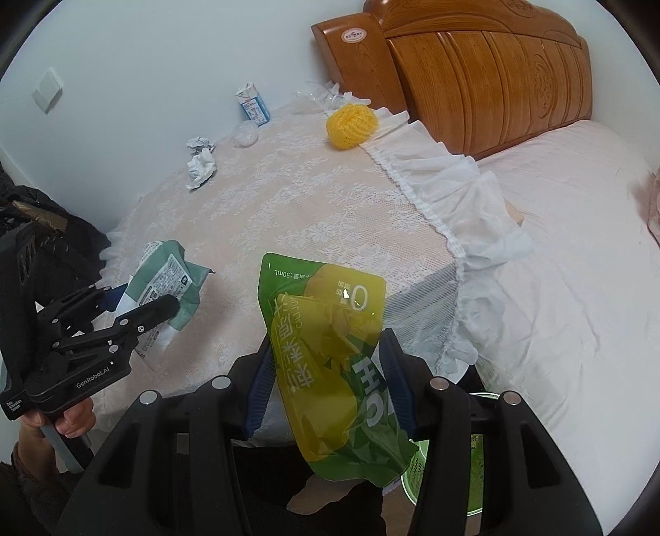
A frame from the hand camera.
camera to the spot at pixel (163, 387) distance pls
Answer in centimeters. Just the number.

24.4

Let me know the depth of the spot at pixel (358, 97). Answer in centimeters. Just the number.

47.3

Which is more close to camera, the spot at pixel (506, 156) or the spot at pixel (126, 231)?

spot at pixel (126, 231)

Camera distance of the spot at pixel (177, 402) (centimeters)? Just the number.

6.7

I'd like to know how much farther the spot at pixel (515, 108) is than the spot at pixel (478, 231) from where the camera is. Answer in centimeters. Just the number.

31.1

